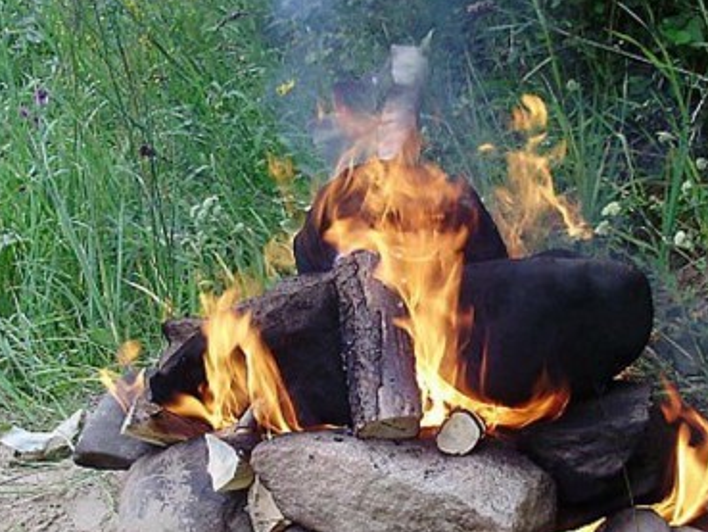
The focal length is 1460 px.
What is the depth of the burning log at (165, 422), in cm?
361.3
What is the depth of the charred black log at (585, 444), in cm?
326.4
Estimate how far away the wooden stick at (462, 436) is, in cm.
319.7
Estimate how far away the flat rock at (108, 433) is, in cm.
376.6
